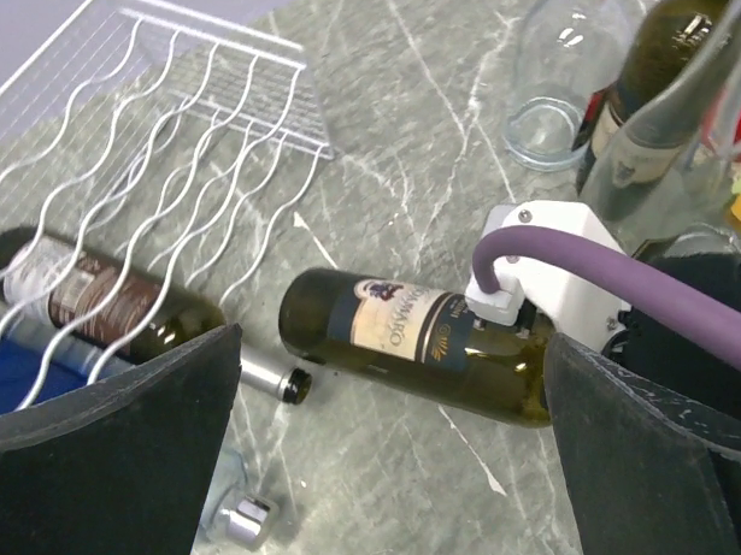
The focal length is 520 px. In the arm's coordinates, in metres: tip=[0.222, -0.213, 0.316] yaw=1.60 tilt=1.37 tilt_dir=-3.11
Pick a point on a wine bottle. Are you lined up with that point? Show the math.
Wine bottle: pixel (189, 316)
Where the gripper would land if lowered straight down: (406, 472)
Offset right in the image ≈ -0.173 m
Offset up in the image ≈ 0.107 m
Image right, in the arm's axes = (cos(yaw), sin(yaw)) = (cos(1.60), sin(1.60)) = (-0.029, 1.000)
Image up, in the arm's axes = (-sin(yaw), cos(yaw)) = (-1.000, -0.029)
Move = offset right × image right + offset up × image up = -0.173 × (-0.029, 1.000) + 0.107 × (-1.000, -0.029) = (-0.102, -0.176) m
Goal = tip + move = (0.222, -0.213) + (-0.102, -0.176) = (0.120, -0.389) m
Distance to move = √((-0.102)² + (-0.176)²) = 0.203 m
Lined up (within 0.02 m)? 0.203 ≥ 0.02, so no
